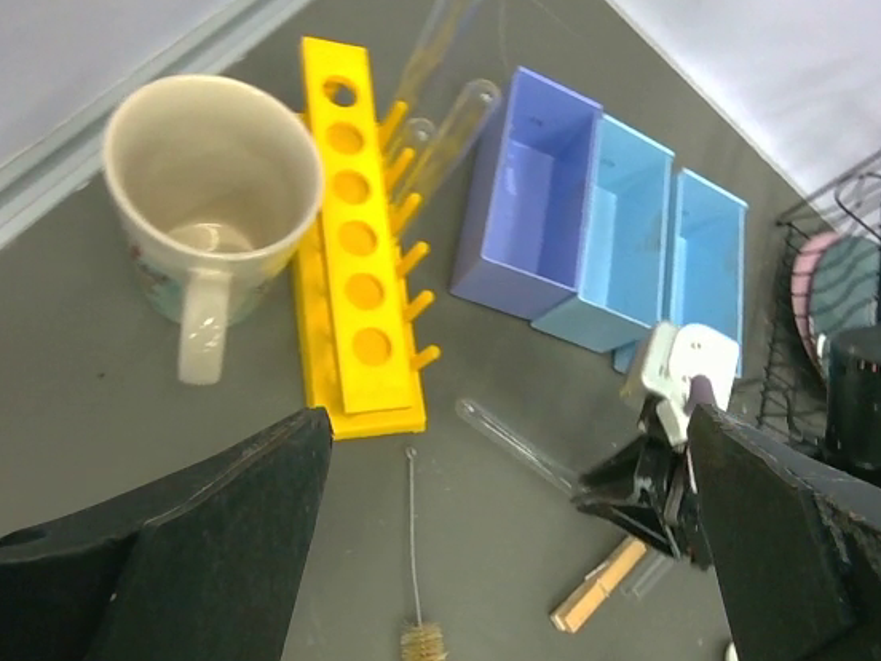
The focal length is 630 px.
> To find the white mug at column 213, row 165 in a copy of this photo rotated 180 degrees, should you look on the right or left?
right
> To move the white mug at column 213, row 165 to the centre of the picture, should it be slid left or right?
right
